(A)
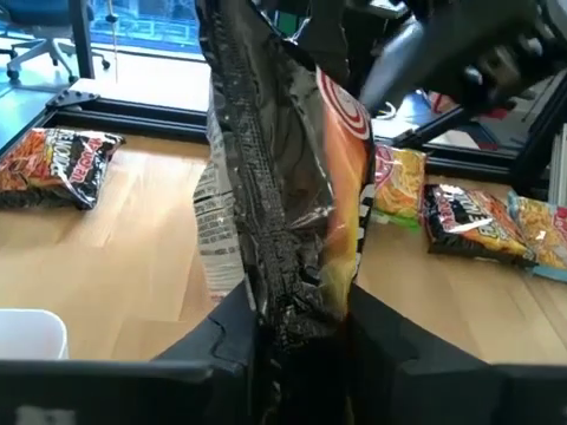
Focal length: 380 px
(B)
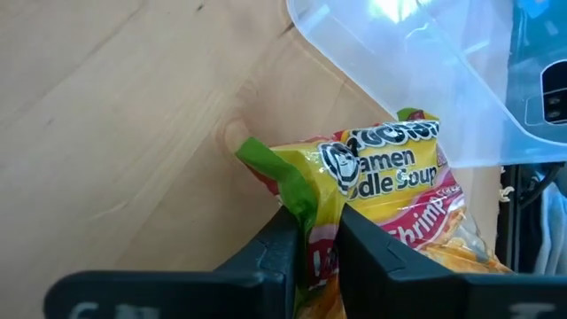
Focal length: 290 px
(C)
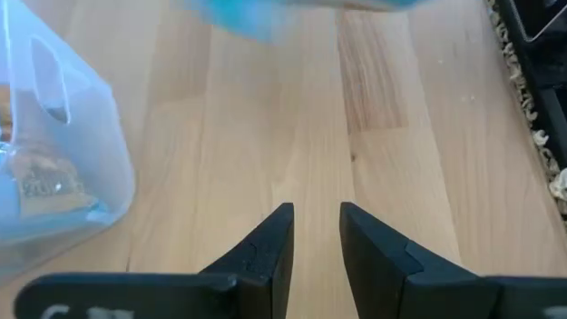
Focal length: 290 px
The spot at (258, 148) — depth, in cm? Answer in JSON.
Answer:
{"result_cm": 18.3}
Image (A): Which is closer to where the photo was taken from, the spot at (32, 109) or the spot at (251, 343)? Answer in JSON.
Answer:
{"result": "spot at (251, 343)"}
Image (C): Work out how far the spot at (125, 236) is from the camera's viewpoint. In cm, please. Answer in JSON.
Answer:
{"result_cm": 18.1}
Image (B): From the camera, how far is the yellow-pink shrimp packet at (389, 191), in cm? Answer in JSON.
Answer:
{"result_cm": 10.4}
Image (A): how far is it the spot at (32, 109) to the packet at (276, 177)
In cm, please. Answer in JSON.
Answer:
{"result_cm": 278.5}
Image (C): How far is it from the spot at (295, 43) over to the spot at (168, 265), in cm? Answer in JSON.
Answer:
{"result_cm": 16.5}
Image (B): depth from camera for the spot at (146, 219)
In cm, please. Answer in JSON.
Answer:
{"result_cm": 9.9}
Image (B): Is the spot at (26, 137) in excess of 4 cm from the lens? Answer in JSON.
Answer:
{"result": true}
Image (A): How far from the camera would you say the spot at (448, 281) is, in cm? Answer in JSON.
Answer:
{"result_cm": 43.8}
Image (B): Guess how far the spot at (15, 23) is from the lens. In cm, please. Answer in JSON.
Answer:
{"result_cm": 9.0}
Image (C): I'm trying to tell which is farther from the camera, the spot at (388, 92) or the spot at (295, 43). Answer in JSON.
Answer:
{"result": "spot at (295, 43)"}
